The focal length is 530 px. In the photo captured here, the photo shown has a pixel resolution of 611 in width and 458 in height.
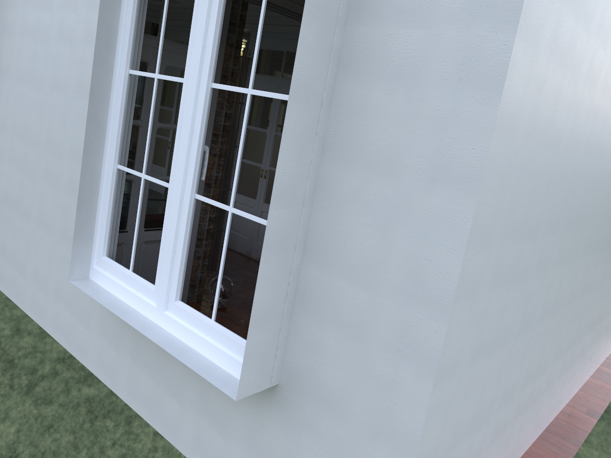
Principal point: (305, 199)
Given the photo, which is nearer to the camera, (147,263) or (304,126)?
(304,126)

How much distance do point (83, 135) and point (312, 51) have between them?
213cm

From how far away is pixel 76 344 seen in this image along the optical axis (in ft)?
11.9

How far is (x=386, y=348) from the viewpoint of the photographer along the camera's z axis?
6.69 ft

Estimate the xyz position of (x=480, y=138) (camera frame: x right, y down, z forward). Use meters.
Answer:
(0.59, -0.21, 1.79)

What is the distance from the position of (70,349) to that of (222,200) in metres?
1.80

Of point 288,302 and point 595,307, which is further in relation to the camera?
point 595,307

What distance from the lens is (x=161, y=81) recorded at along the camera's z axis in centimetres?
413

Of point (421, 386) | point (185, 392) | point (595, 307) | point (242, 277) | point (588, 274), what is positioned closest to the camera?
point (421, 386)

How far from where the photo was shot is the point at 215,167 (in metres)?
4.73

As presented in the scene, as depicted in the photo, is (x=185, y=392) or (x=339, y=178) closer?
(x=339, y=178)

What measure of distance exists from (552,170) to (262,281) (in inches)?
54.6

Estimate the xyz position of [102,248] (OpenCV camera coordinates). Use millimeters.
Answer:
(-1214, 292, 3157)

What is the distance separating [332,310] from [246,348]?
1.27 feet

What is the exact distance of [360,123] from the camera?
2108 mm

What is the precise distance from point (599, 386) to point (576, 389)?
46 cm

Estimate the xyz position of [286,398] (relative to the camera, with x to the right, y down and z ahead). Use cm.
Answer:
(-9, 89, 238)

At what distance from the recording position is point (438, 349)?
190cm

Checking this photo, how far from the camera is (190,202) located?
2.62 m

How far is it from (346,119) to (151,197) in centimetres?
264

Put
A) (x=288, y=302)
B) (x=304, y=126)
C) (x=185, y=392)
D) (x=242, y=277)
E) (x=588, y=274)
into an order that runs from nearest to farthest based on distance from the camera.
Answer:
1. (x=304, y=126)
2. (x=288, y=302)
3. (x=185, y=392)
4. (x=588, y=274)
5. (x=242, y=277)

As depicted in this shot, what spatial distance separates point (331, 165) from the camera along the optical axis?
7.22ft

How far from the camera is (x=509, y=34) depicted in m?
1.73
